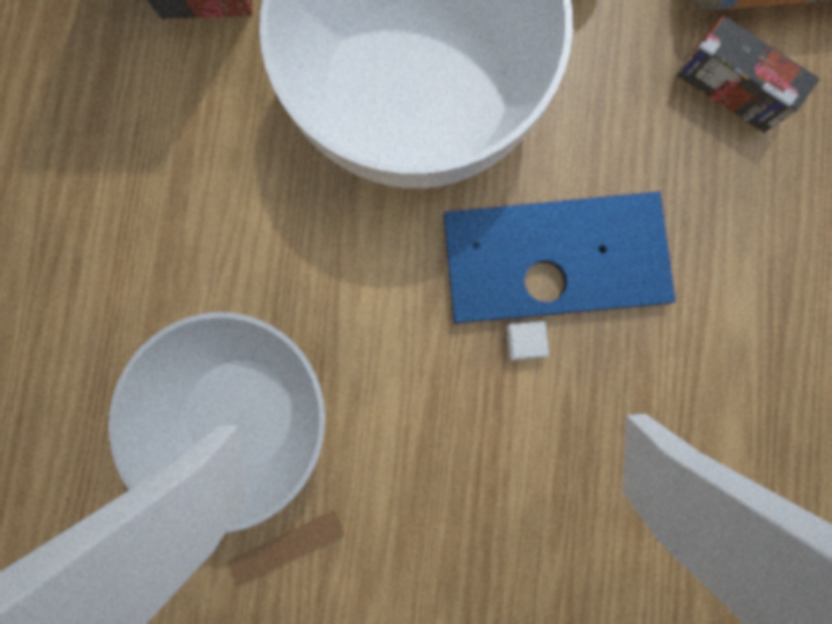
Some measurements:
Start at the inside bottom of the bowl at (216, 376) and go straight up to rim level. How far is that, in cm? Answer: 3.3 centimetres
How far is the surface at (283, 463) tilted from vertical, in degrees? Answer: 38°
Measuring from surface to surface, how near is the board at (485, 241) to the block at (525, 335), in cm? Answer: 0.4 centimetres
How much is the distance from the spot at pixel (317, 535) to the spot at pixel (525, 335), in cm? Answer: 17.1 centimetres
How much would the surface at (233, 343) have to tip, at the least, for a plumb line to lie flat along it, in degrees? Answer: 38°
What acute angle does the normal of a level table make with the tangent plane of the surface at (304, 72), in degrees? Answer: 27°
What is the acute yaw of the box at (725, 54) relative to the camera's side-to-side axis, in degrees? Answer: 36°
